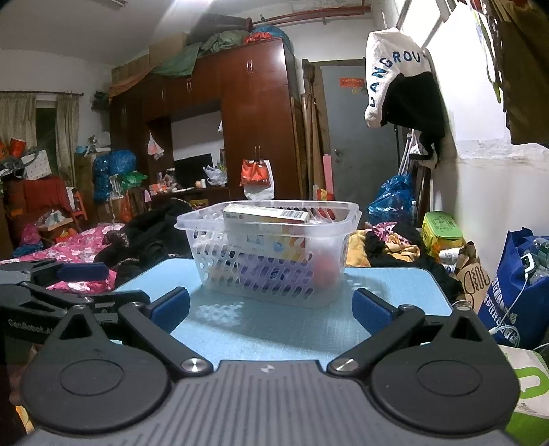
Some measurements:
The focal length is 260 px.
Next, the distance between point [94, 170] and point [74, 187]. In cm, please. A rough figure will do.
46
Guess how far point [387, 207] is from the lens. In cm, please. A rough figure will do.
154
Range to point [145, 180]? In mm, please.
3030
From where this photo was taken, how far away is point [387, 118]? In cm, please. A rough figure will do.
117
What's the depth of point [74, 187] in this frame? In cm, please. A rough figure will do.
284
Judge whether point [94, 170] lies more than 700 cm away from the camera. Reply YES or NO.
NO
